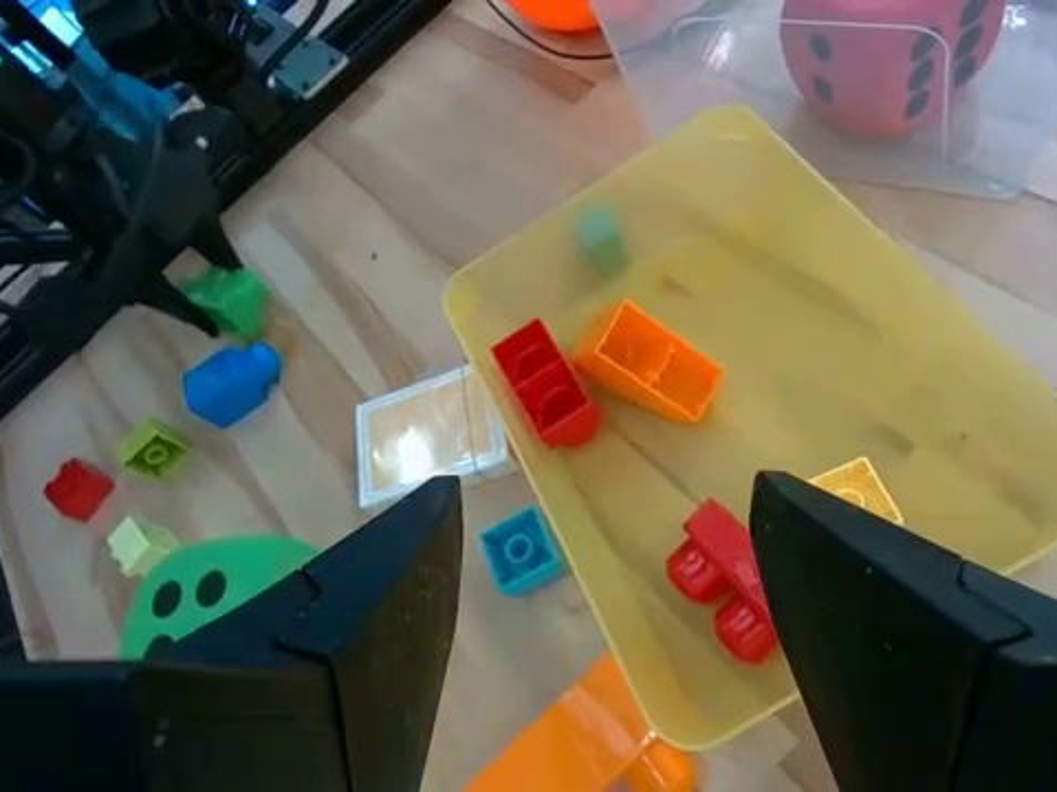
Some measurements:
Question: To set a block down between the orange block at pixel (637, 359) and the red block at pixel (80, 487) in the image, which side of the orange block at pixel (637, 359) should it go on, left or right?
Answer: Left.

Question: If the photo were rotated 90 degrees clockwise, which would be further right: the green block at pixel (227, 293) or the green die at pixel (212, 575)?
Answer: The green block.

Question: To widen the gap between the orange block at pixel (637, 359) and the green block at pixel (227, 293) by moving only the green block at pixel (227, 293), should it be shoved right or left in the image?
Answer: Left.

Question: Subtracting the camera distance of the green die at pixel (212, 575) from that of the green block at pixel (227, 293), is the result negative or positive?
Answer: Positive.

